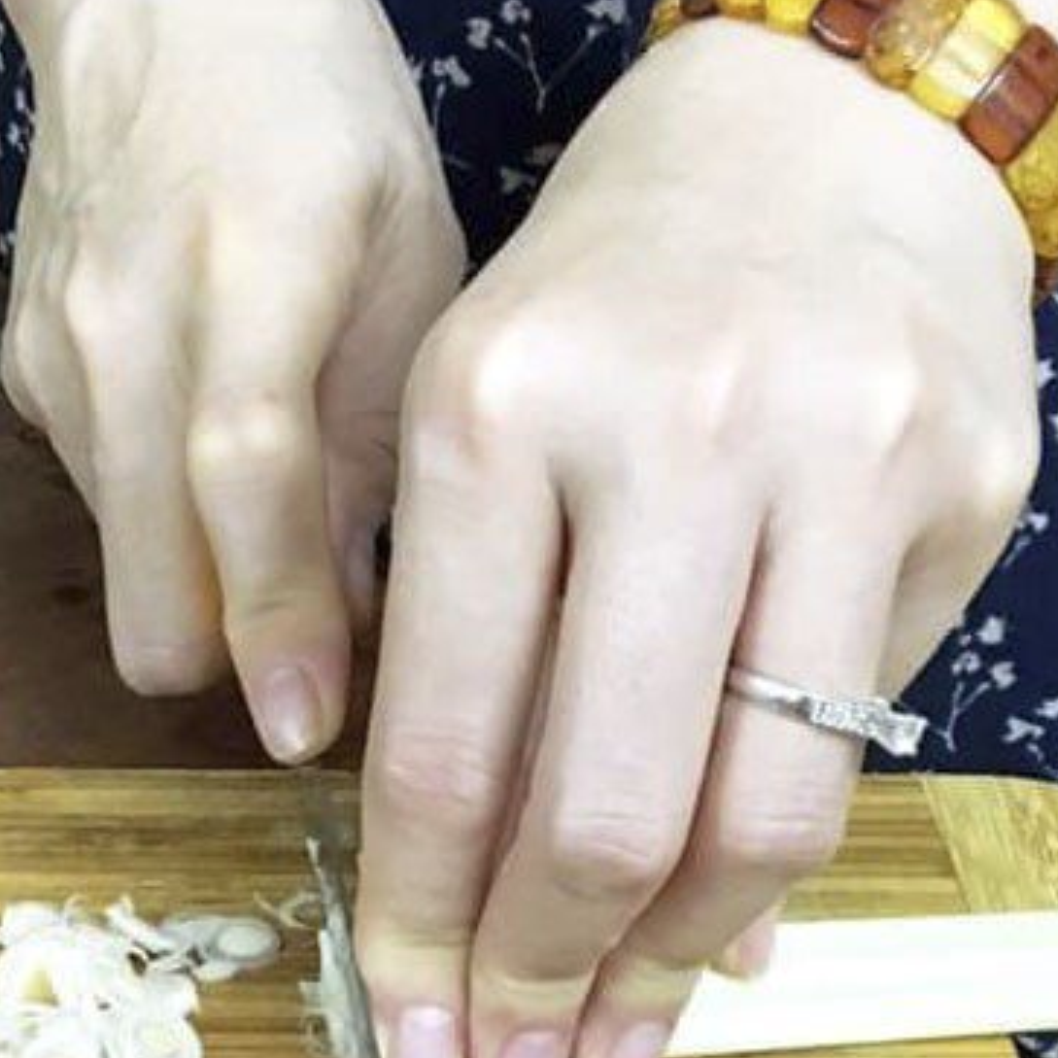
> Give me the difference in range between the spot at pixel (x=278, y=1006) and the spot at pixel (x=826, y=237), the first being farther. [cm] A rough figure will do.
Approx. 11 centimetres
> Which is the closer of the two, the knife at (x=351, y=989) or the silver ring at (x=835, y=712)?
The silver ring
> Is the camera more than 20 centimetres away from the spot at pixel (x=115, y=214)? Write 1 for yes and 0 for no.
1
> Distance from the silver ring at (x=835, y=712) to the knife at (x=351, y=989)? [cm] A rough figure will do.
Approx. 10 centimetres
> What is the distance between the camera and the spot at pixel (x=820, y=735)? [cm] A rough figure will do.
Approx. 48 centimetres
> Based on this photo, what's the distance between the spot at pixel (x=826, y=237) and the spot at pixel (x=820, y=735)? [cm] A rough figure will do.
Approx. 6 centimetres
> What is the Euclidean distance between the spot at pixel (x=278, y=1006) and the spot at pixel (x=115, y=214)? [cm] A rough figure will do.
Approx. 11 centimetres
